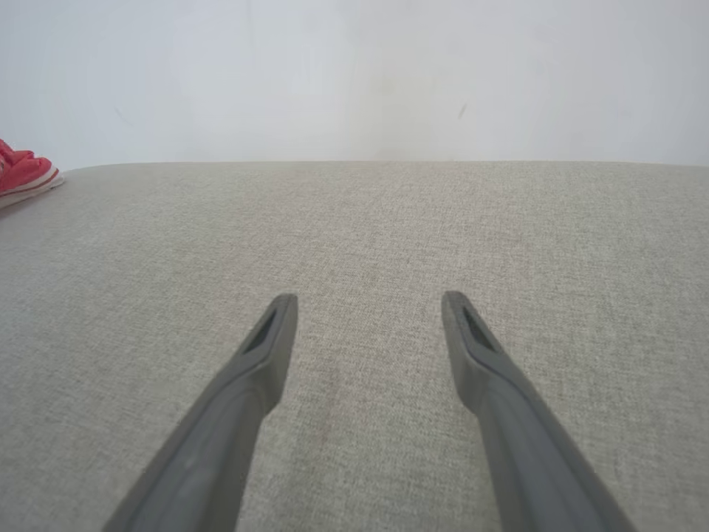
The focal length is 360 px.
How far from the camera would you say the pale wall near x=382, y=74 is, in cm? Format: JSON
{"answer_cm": 46.7}
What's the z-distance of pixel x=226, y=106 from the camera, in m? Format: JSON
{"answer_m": 0.578}
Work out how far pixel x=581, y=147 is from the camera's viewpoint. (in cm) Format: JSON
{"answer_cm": 41.7}
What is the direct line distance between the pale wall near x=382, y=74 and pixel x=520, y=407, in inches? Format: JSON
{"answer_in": 18.9}
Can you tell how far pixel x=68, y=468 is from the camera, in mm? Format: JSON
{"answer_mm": 128}
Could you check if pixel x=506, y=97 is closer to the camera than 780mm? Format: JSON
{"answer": true}
